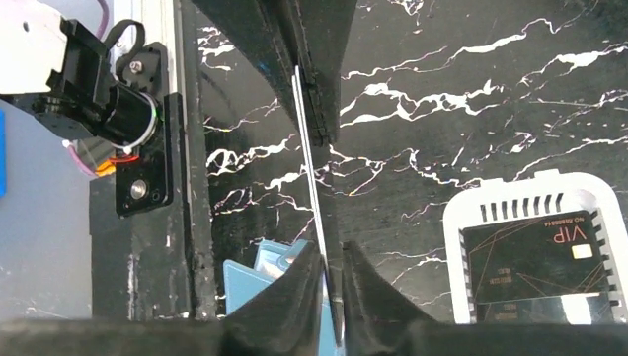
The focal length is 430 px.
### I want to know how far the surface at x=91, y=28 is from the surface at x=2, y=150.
19.7 centimeters

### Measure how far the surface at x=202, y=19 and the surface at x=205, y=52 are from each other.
4.5 centimeters

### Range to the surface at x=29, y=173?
55.1 centimeters

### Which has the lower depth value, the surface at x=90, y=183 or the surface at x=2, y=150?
the surface at x=90, y=183

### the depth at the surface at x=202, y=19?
49.7 centimeters

